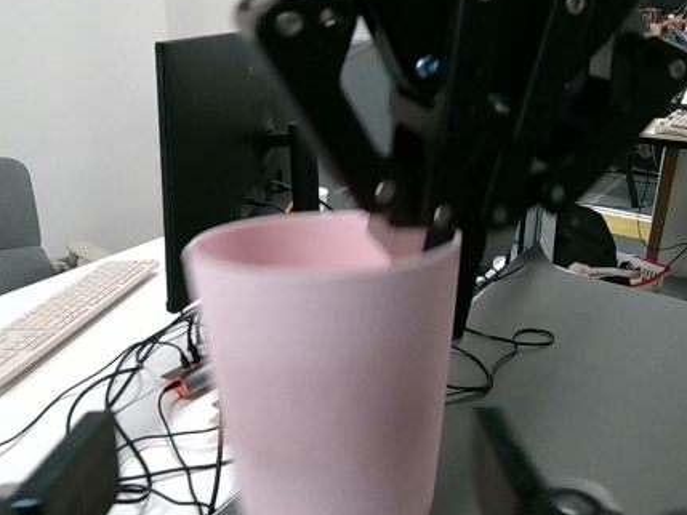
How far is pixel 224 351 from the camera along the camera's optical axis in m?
0.165

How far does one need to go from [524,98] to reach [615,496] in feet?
2.067

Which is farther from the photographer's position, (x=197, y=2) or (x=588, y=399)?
(x=197, y=2)

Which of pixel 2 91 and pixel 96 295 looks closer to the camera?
pixel 96 295

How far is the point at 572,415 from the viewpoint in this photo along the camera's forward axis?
2.612 ft

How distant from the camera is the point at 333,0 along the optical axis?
15.0cm

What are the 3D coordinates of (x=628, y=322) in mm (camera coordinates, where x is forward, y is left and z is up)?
(1013, -461, -104)

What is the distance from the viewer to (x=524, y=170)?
172 mm

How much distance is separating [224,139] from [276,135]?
0.443 feet

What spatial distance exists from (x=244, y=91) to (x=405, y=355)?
740mm

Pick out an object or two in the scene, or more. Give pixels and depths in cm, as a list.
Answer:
- cup (324, 402): 16.1 cm

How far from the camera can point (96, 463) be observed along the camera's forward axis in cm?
14.0

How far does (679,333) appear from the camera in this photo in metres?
0.979

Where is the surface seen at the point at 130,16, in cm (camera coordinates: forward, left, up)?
(237.0, 84.0, 95.0)

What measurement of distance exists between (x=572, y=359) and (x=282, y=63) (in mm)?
859

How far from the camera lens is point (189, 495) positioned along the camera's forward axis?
0.682 m

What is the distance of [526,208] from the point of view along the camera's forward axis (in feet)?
0.608

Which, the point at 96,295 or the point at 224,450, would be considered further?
the point at 96,295
